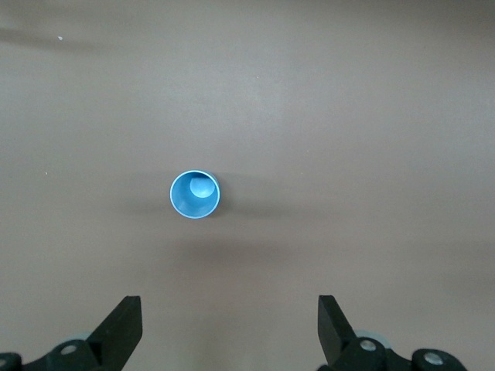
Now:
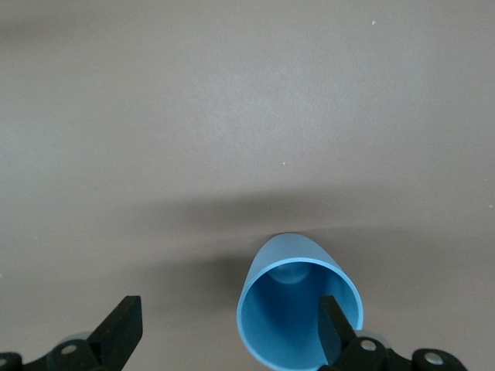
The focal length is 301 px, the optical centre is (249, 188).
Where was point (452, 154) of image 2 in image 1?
[287, 145]
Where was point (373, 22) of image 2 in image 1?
[257, 77]
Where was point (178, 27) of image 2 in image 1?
[163, 61]
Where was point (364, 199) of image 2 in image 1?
[244, 161]
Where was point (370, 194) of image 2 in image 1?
[247, 159]
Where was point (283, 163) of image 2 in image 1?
[206, 137]
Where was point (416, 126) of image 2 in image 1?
[272, 129]
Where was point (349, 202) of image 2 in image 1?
[236, 161]
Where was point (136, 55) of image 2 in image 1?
[140, 71]
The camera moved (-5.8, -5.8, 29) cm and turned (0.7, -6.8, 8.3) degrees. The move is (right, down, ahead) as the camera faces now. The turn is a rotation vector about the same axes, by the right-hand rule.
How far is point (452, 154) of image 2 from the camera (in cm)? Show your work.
Match in image 1: (287, 145)
Lens distortion: small
With the camera's turn undone = (287, 145) rotated by (-0.7, 6.8, -8.3) degrees = (317, 140)
Disparity in x = 317 - 452 = -135 px
Pixels from centre = 317 - 249 = 68 px
Depth = (focal length · move right - pixels from centre · move ahead) / disparity = (301 · (-5.8) - 68 · 29) / (-135) = (-1745.8 - 1972) / (-135) = -3717.8 / (-135) = 27.5 cm
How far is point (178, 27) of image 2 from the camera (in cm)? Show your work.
Match in image 1: (163, 61)
Lens distortion: small
With the camera's turn undone = (163, 61) rotated by (-0.7, 6.8, -8.3) degrees = (184, 80)
Disparity in y = 80 - 27 = 53 px
Pixels from centre = 80 - 188 = -108 px
Depth = (focal length · move down - pixels from centre · move ahead) / disparity = (301 · (-5.8) - (-108) · 29) / 53 = (-1745.8 - (-3132)) / 53 = 1386.2 / 53 = 26.2 cm
